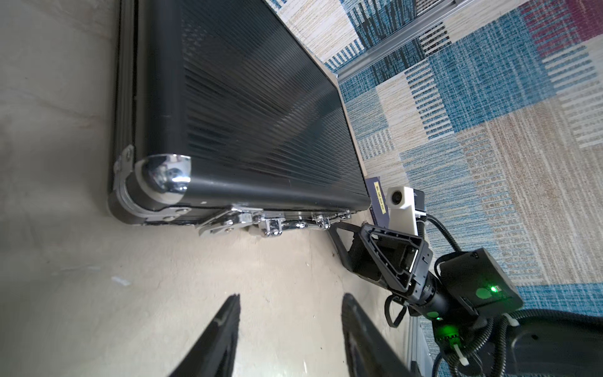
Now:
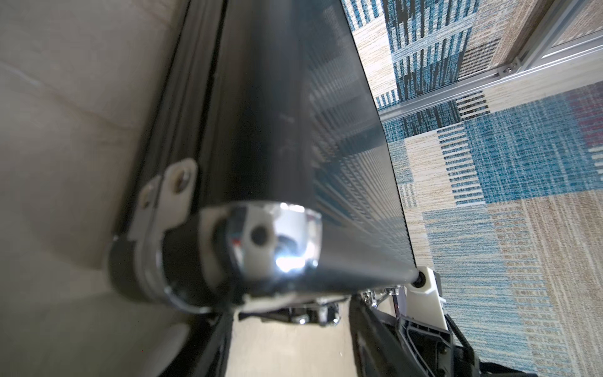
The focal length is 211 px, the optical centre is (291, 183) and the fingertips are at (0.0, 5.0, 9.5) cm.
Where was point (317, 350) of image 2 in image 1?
[282, 258]
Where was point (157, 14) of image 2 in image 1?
[96, 32]
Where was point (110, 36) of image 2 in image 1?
[67, 57]
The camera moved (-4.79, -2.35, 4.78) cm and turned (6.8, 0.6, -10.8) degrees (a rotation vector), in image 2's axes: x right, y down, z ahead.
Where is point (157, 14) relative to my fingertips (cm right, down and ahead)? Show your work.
Same point in image 1: (96, 32)
Lens distortion: small, but non-square pixels can throw off triangulation
Depth by eye ≈ 9.7 cm
Right of the camera ≈ -6.2 cm
Down from the camera ≈ -7.3 cm
Offset = (right, down, depth) − fingertips = (-6.2, -7.3, 9.7) − (0.0, 5.0, 9.5) = (-6.2, -12.3, 0.2) cm
Is that point where the fingertips would close? no
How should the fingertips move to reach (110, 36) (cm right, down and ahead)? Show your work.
Same point in image 1: (67, 57)
Lens distortion: small, but non-square pixels can throw off triangulation
Depth by eye ≈ 7.9 cm
Right of the camera ≈ -6.8 cm
Down from the camera ≈ -5.1 cm
Offset = (right, down, depth) − fingertips = (-6.8, -5.1, 7.9) − (0.0, 5.0, 9.5) = (-6.8, -10.1, -1.6) cm
Is that point where the fingertips would close? no
